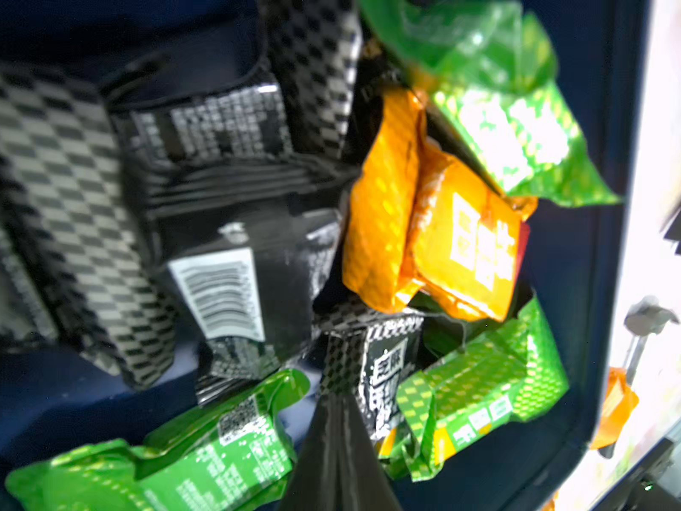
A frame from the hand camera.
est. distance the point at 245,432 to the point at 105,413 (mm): 45
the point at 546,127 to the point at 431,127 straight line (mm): 26
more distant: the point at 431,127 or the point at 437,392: point at 437,392
